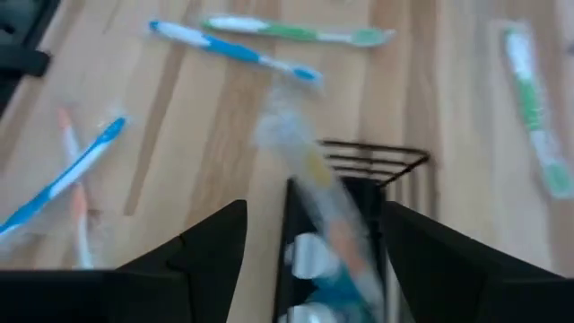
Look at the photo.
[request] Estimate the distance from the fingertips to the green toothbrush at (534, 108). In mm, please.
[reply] 297
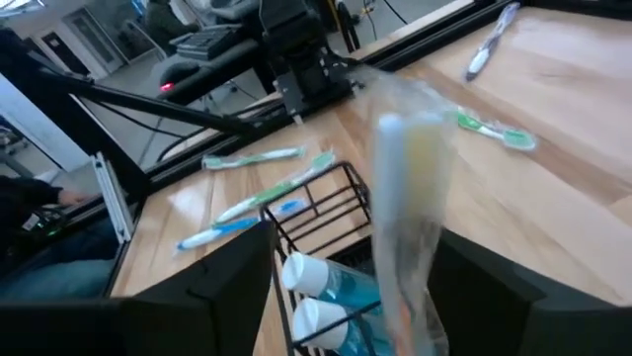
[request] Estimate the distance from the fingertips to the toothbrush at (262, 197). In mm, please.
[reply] 317
